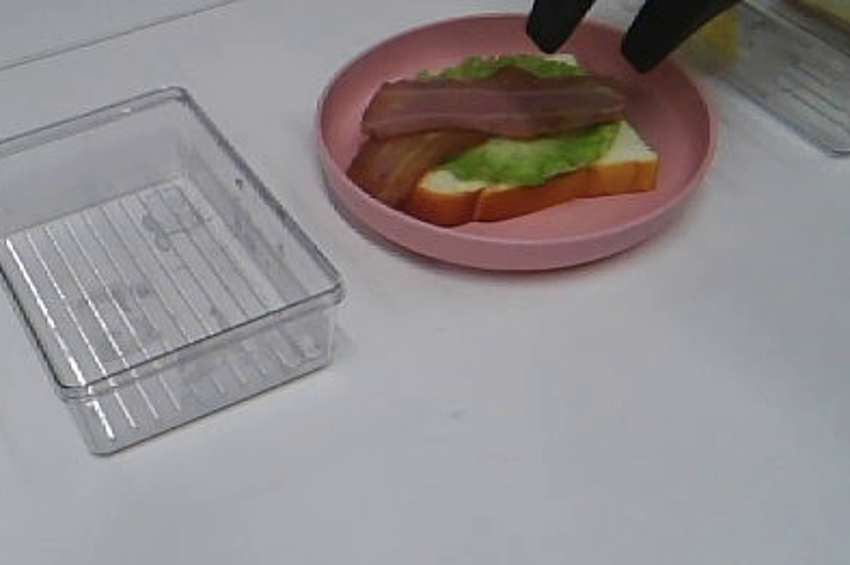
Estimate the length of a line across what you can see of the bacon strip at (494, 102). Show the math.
Real size ≈ 13.3 cm
Opposite edges: (369, 102), (624, 102)
Size in pixels = 624 − 369 = 255 px
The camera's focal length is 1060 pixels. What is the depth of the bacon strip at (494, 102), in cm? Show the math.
Depth = focal length × real size ÷ size in pixels = 1060 × 13.3 ÷ 255 = 55.3 cm
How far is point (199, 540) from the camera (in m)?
0.44
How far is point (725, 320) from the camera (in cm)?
50.5
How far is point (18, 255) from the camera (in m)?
0.56
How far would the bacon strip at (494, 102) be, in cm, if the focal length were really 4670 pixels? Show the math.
Depth = focal length × real size ÷ size in pixels = 4670 × 13.3 ÷ 255 = 243.6 cm
